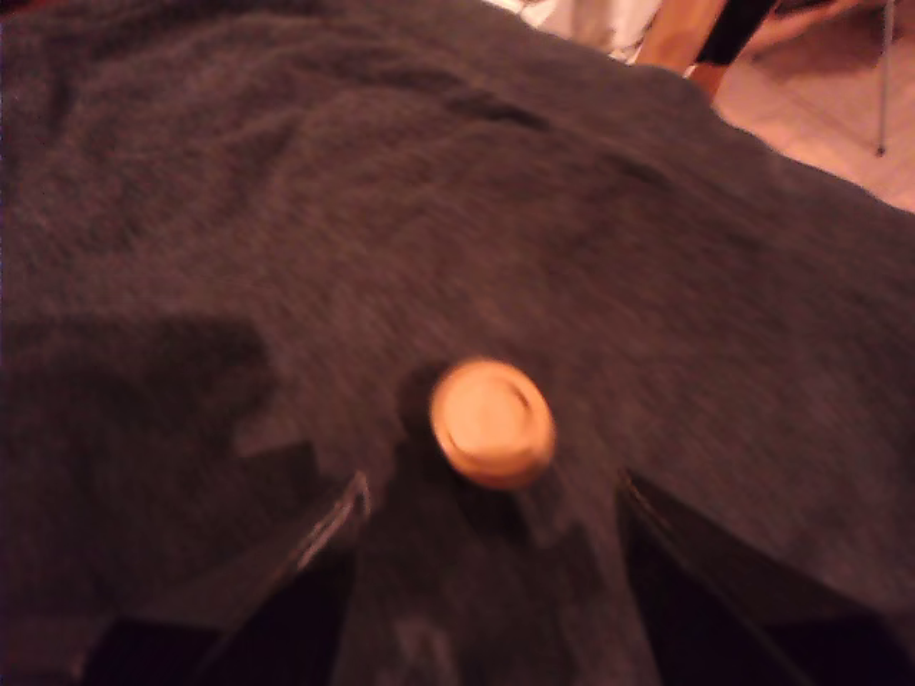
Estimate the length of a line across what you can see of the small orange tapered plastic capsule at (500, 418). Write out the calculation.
Actual size ≈ 3.0 cm
Edges: (446, 457), (539, 391)
Size in the image = √((539 − 446)² + (457 − 391)²) = 114 px
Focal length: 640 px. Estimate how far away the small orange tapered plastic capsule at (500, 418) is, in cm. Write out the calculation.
Depth = focal length × actual size / size in the image = 640 × 3.0 / 114 = 16.8 cm
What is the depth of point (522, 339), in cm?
21.6
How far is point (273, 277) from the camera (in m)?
0.215
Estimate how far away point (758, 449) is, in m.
0.206
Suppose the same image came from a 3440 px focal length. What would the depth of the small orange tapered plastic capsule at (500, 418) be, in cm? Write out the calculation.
Depth = focal length × actual size / size in the image = 3440 × 3.0 / 114 = 90.5 cm
